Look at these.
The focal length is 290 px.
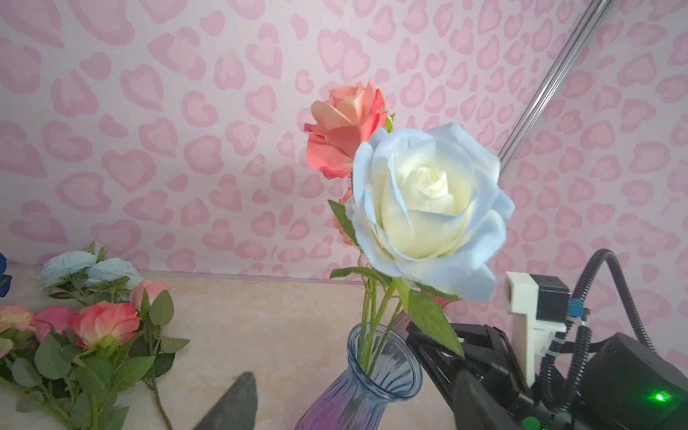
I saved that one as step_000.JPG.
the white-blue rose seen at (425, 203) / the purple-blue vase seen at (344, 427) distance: 31 cm
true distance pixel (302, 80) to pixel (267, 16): 11 cm
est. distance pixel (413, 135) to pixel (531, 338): 22 cm
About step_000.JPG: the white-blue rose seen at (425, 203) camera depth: 15 cm
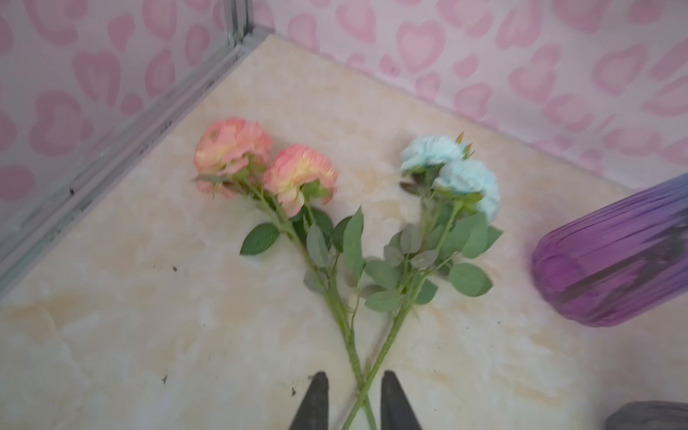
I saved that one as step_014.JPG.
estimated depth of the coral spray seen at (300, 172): 28 cm
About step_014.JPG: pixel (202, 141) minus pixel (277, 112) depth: -13 cm
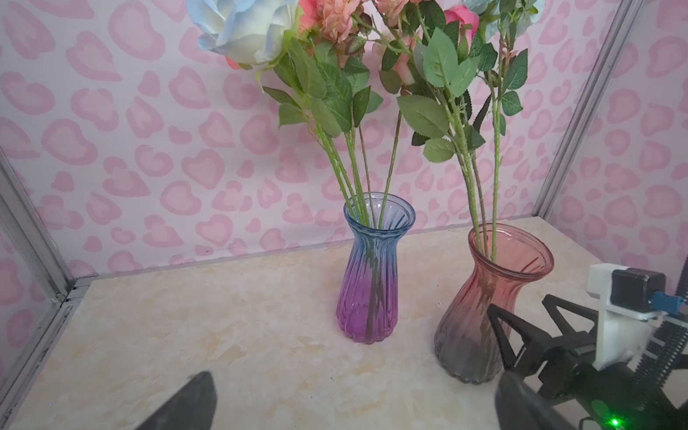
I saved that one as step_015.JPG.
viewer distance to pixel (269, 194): 64 cm
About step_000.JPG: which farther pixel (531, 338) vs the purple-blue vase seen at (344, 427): the purple-blue vase seen at (344, 427)
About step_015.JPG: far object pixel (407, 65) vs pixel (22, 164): pixel (22, 164)
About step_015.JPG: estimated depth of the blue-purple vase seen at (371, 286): 44 cm
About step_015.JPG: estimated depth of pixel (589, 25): 64 cm
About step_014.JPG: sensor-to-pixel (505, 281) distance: 33 cm
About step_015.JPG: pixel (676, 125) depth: 58 cm
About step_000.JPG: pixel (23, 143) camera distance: 45 cm
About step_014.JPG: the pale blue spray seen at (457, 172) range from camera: 31 cm
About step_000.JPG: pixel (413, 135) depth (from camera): 15 cm
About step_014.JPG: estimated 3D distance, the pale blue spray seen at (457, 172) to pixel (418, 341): 16 cm
